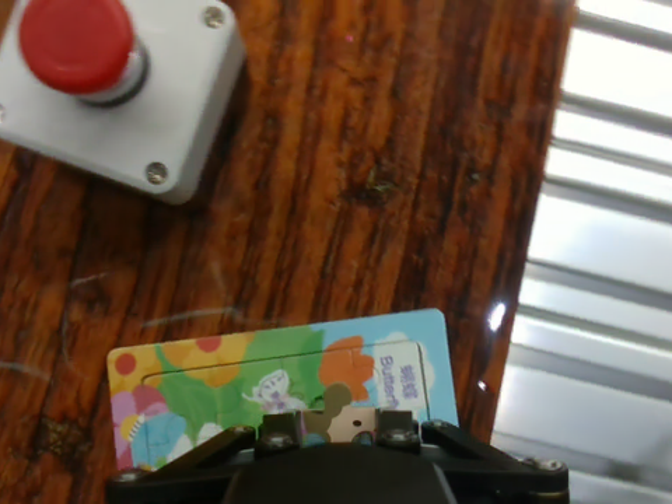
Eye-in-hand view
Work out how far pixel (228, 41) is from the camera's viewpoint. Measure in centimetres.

22.3 centimetres

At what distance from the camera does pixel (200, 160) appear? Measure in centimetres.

24.0 centimetres

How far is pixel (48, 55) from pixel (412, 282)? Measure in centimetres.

17.1 centimetres

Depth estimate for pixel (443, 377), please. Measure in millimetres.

281 millimetres

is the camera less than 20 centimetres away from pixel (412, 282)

nope

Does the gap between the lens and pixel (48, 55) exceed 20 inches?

nope

